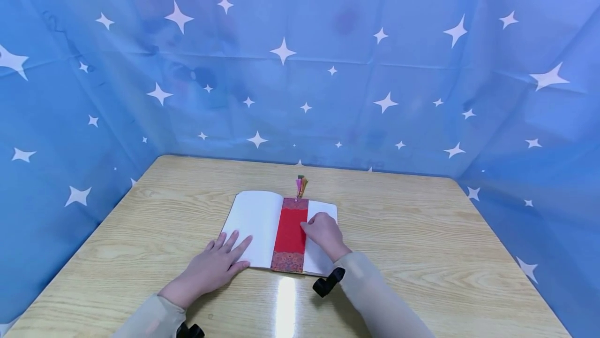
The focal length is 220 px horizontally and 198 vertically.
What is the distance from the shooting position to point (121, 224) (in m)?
0.522

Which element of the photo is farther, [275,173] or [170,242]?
[275,173]

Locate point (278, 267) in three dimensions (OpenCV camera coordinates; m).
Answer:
(-0.032, 0.229, 0.463)

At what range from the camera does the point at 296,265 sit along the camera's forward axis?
0.461 m

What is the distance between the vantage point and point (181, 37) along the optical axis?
1.680 feet

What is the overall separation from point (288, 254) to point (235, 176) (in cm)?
31.5

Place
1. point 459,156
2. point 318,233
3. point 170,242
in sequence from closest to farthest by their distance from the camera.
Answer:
point 318,233
point 170,242
point 459,156

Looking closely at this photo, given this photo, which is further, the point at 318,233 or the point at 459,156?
the point at 459,156

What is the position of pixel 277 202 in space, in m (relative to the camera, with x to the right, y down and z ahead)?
(-0.043, 0.099, 0.597)

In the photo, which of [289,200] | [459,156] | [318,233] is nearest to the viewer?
[318,233]

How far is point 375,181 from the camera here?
2.308 feet

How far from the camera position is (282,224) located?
21.36 inches

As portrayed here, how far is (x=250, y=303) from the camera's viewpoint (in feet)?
1.365

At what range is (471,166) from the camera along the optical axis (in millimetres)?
671

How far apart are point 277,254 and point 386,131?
48.7 centimetres

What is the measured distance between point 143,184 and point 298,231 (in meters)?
0.463

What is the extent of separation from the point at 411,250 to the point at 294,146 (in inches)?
17.34

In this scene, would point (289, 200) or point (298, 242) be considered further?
point (289, 200)

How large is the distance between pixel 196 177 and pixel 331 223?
17.30 inches

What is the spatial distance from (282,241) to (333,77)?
46.4 cm

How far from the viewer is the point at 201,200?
0.603m

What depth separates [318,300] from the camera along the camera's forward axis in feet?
1.419

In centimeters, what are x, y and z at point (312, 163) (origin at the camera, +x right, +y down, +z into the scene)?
(6.5, -2.1, 75.3)
